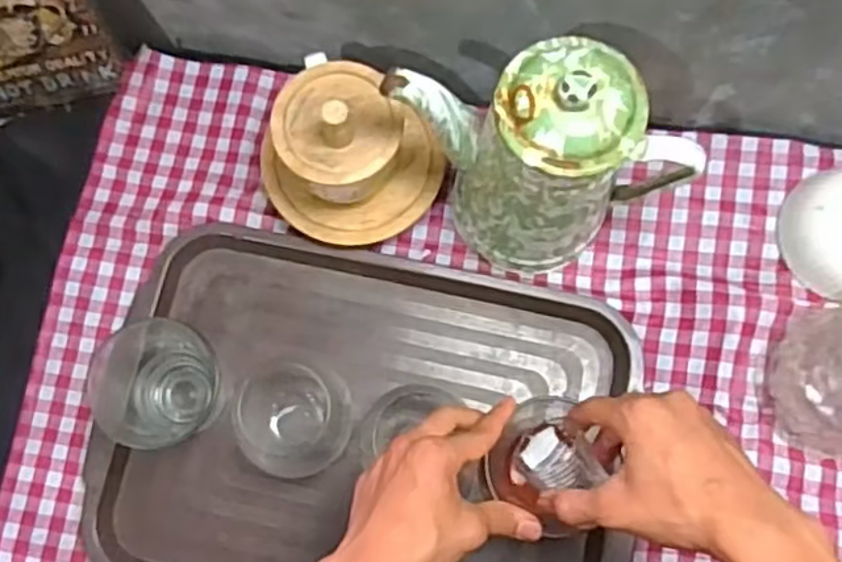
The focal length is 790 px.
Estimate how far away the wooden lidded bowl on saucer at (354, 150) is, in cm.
62.7
